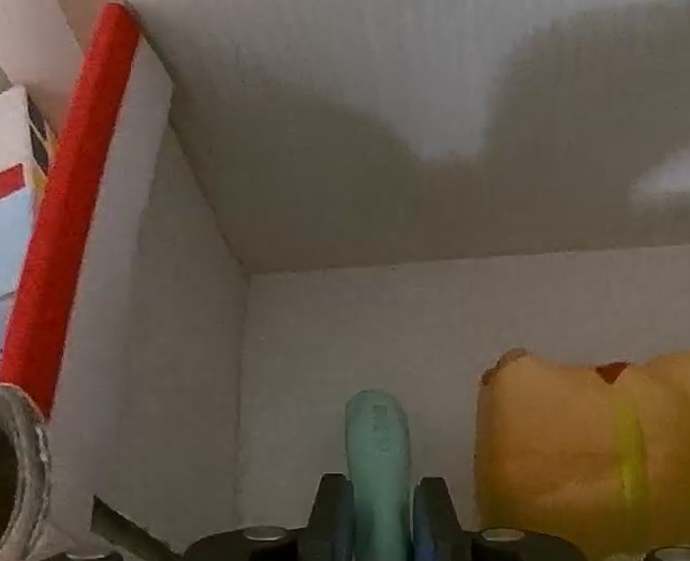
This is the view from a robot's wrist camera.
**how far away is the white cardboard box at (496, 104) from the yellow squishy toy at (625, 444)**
That's roughly 8.5 centimeters.

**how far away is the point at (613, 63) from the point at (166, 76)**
That's roughly 10.2 centimeters.

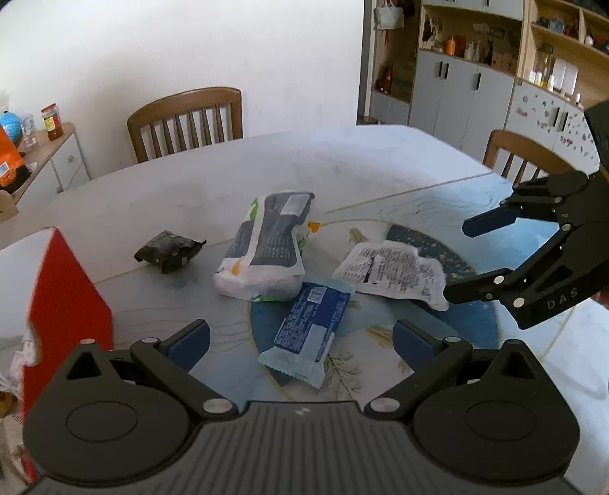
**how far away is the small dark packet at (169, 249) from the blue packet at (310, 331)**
That's roughly 15.4 centimeters.

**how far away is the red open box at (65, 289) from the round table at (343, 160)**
That's roughly 43.9 centimeters.

